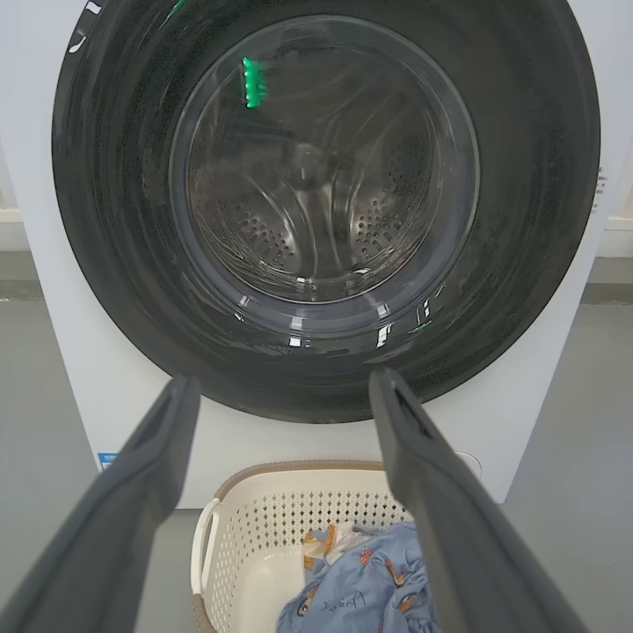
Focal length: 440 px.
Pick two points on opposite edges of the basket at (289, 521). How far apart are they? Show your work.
Physical size: about 25.1 cm
Opposite edges: (193, 603), (362, 460)
Apparent size = sqrt((362 - 193)^2 + (603 - 460)^2) = 221 px
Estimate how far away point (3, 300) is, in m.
1.250
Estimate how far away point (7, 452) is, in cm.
73.7
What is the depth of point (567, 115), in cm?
34.7
